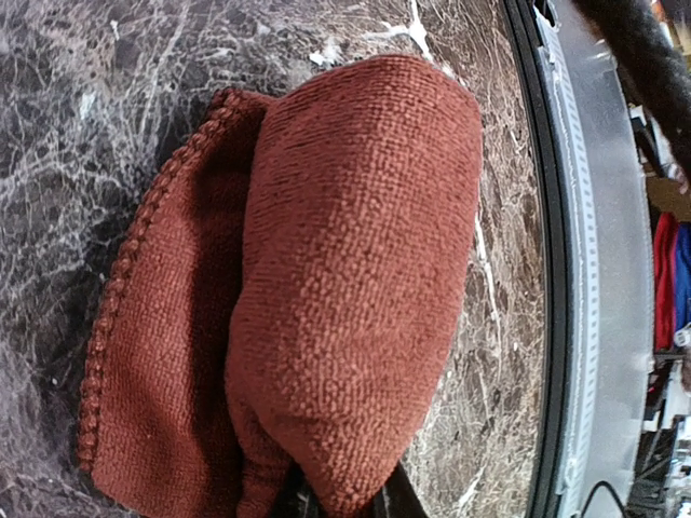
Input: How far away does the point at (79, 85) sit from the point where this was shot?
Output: 84 mm.
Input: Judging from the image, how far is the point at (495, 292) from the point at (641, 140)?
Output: 687 mm.
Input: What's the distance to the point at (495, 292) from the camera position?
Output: 187 mm.
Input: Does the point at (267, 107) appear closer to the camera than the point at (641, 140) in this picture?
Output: Yep.
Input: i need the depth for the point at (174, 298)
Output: 79 mm.
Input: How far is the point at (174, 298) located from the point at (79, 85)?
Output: 73 mm.
